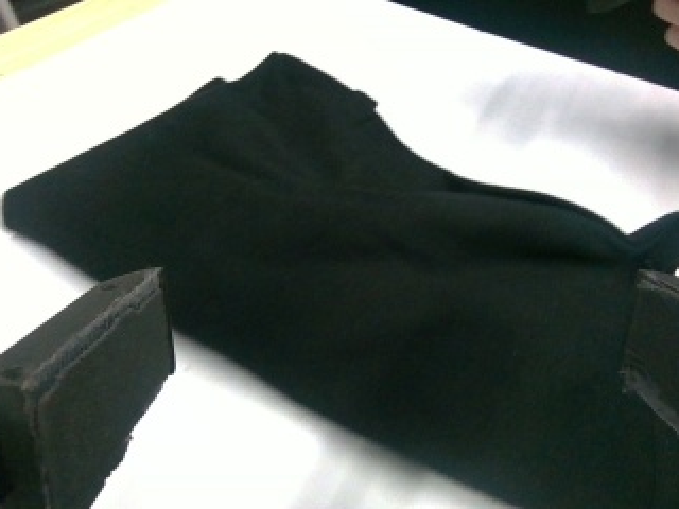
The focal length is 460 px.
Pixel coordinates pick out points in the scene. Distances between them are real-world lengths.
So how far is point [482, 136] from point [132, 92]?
0.248 m
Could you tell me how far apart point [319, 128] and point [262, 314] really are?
0.140 m
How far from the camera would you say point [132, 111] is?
0.312 m
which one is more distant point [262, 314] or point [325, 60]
Point [325, 60]
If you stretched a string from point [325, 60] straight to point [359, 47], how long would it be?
0.037 m
